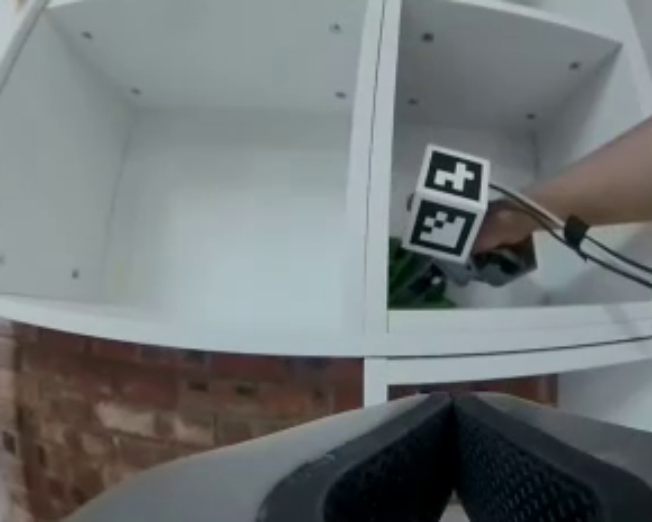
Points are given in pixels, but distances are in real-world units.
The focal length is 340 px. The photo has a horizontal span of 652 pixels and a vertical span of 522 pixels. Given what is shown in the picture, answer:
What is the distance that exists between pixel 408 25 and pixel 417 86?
11.0 centimetres

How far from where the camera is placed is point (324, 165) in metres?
0.499

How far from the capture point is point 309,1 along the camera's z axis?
0.295 m

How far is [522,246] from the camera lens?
0.324 metres

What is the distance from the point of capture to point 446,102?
16.74 inches

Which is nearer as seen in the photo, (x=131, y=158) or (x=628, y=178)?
(x=628, y=178)

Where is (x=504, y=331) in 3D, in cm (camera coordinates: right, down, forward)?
(12.3, 5.3, 21.6)

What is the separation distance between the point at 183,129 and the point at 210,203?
13.5 centimetres

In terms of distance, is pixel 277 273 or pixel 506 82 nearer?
pixel 506 82

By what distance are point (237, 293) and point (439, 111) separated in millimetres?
391

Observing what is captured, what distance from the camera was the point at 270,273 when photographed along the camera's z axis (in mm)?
491

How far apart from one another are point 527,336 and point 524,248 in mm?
150

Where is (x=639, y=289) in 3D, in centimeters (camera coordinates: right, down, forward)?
(30.5, 3.7, 24.3)

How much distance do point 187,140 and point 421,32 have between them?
1.270 ft

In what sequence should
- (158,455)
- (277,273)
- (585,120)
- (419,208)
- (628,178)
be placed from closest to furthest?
1. (628,178)
2. (419,208)
3. (585,120)
4. (277,273)
5. (158,455)

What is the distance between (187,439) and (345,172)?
1.610 feet

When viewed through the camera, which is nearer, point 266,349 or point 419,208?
point 266,349

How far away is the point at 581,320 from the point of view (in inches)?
8.22

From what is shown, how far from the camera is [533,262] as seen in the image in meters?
0.323

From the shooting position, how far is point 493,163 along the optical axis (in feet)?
1.536

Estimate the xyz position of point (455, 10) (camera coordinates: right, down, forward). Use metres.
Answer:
(0.112, -0.250, 0.267)

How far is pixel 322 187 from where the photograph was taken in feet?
1.627

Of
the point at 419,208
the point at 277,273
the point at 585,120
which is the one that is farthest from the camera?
the point at 277,273
